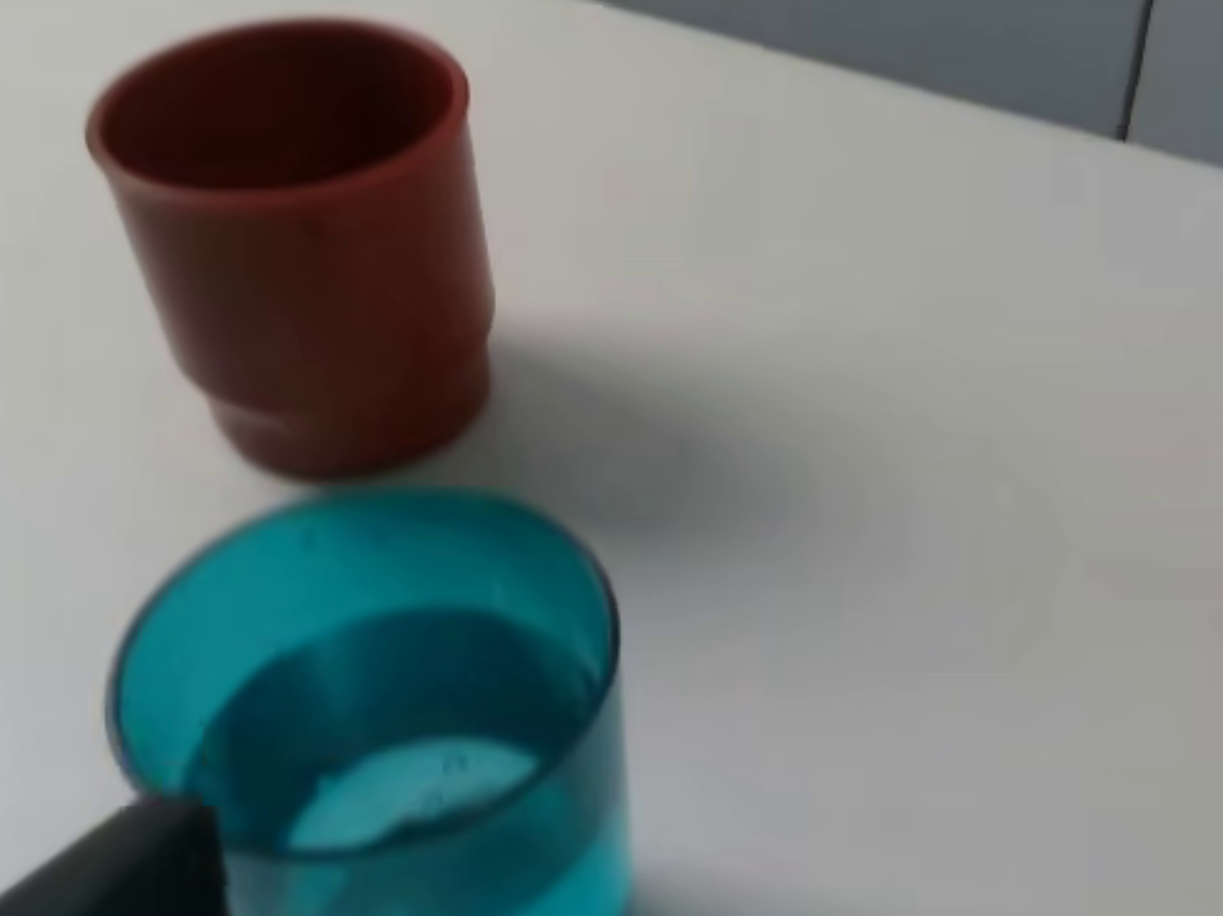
How much jaw opening does the red cup located at [301, 231] require? No need to be exact.
Around 7 centimeters.
Work out how long the red cup located at [301, 231] is. No need to be exact.
Around 11 centimeters.
Guess how far the red cup located at [301, 231] is from the lens. No need to be exact.
Around 31 centimeters.
